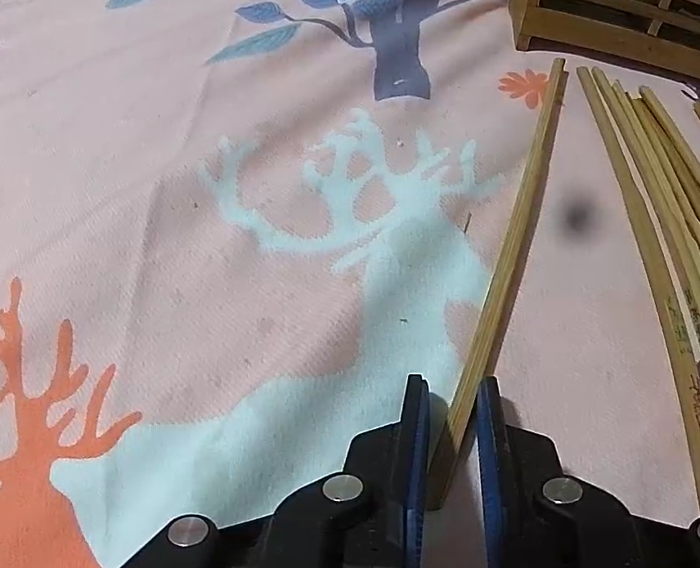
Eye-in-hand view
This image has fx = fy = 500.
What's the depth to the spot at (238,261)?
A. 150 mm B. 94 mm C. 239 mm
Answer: A
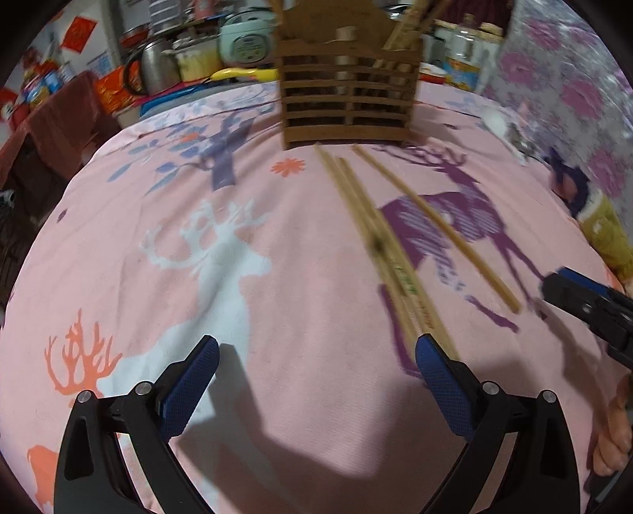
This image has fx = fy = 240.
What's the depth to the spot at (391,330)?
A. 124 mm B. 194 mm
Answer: A
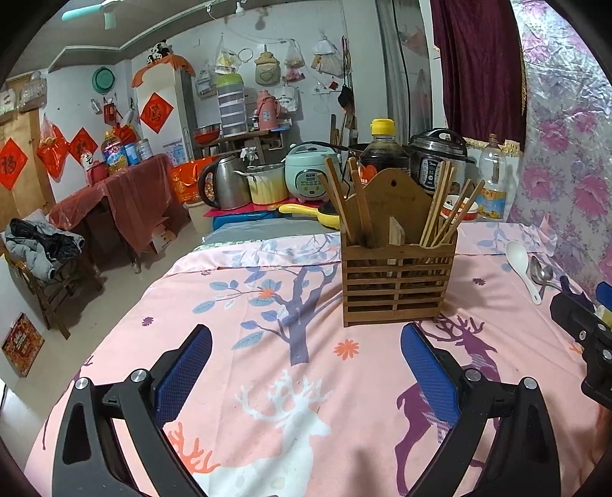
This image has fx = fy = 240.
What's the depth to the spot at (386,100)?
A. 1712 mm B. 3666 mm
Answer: A
